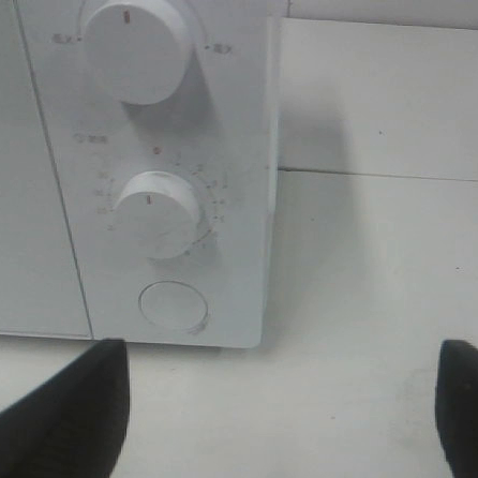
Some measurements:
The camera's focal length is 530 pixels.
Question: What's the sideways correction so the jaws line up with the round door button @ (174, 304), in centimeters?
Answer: 5.5 cm to the left

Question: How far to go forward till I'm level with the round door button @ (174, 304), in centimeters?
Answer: 14.9 cm

